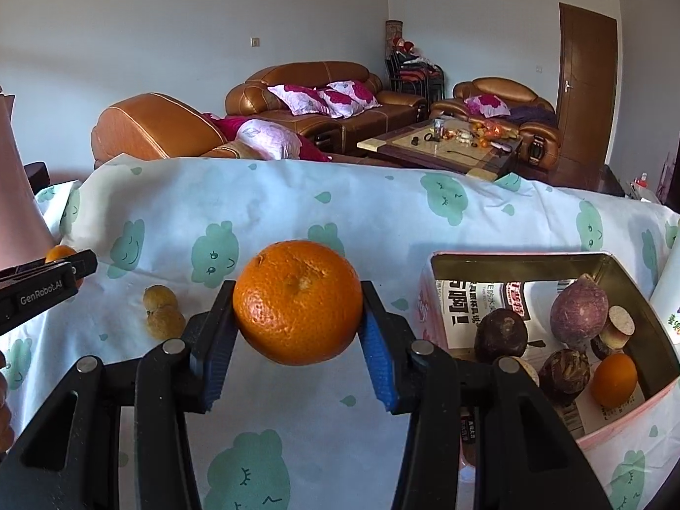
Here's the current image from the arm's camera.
- In this image, which is closer: the cloth near <315, 427> or the bigger orange near <298, 296>?
- Comparing the cloth near <315, 427> with the bigger orange near <298, 296>, the nearer to the camera is the bigger orange.
- What gripper opening do I need for the bigger orange near <298, 296>? Use metres.
- A gripper closing on the bigger orange near <298, 296> needs an opening of about 0.042 m.
